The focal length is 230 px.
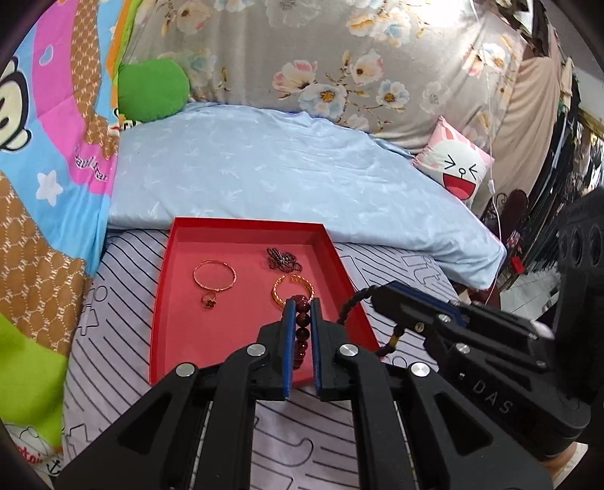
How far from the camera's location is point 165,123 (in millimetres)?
613

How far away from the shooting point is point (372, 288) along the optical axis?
0.136 m

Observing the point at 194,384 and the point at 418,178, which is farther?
the point at 418,178

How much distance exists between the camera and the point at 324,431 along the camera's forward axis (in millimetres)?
190

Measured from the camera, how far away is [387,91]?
2.867 ft

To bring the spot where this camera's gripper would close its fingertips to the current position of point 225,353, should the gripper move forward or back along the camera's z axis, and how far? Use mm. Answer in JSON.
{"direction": "forward", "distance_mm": 102}

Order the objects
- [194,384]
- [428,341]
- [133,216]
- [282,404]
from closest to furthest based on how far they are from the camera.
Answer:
[194,384], [428,341], [282,404], [133,216]

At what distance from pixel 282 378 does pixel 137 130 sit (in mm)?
802

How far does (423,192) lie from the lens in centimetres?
75.8

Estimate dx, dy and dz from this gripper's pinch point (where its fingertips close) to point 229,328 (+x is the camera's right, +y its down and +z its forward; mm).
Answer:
(-87, 65, 128)

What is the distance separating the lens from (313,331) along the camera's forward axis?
0.090 meters

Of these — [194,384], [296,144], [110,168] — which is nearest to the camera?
[194,384]

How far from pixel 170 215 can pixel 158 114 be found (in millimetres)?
616

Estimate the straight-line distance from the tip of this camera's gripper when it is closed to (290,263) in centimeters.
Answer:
22.6

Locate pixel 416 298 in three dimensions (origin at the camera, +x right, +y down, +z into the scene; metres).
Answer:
(0.064, 0.030, 0.116)

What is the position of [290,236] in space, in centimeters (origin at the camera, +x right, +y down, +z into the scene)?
(-1.9, -1.4, 38.5)

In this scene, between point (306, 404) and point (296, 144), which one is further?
point (296, 144)

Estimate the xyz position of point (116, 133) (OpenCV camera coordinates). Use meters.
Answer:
(-0.466, -0.281, 0.394)

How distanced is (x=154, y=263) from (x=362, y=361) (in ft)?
1.065

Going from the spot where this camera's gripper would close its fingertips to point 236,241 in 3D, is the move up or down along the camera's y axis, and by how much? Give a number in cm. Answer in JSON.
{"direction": "up", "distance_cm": 4.0}

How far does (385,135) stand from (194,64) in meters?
0.987

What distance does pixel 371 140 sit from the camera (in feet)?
3.316

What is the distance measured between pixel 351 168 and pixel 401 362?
0.563 meters

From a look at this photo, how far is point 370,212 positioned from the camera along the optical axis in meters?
0.496

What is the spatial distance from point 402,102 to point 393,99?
0.186ft

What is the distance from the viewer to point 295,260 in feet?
1.189
